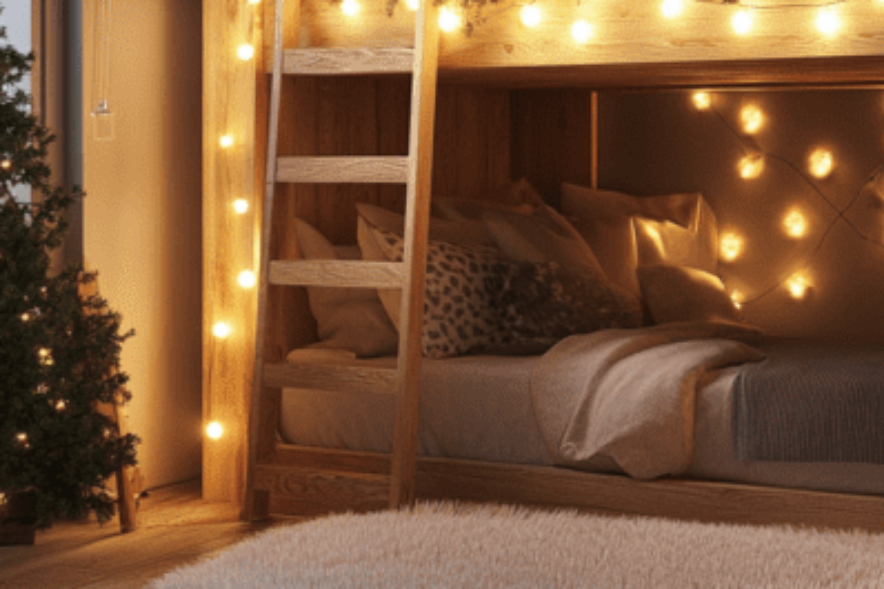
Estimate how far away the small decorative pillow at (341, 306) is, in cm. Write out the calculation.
Endpoints: (300, 219), (364, 357)
True span: about 37.5 cm
Apparent span = sqrt((364 - 300)^2 + (357 - 219)^2) = 152 px
Focal length: about 1580 px
Distance = focal length * true span / apparent span = 1580 * 37.5 / 152 = 389.8 cm
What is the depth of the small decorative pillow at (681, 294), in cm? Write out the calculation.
Endpoints: (642, 298), (730, 296)
True span: about 23.8 cm
Apparent span = sqrt((730 - 642)^2 + (298 - 296)^2) = 88 px
Distance = focal length * true span / apparent span = 1580 * 23.8 / 88 = 427.3 cm
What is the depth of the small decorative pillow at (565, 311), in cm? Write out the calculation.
Endpoints: (494, 305), (635, 305)
True span: about 34.8 cm
Apparent span = 635 - 494 = 141 px
Distance = focal length * true span / apparent span = 1580 * 34.8 / 141 = 390.0 cm
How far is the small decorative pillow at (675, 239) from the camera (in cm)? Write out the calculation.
Endpoints: (635, 234), (718, 234)
True span: about 23.4 cm
Apparent span = 718 - 635 = 83 px
Distance = focal length * true span / apparent span = 1580 * 23.4 / 83 = 445.4 cm
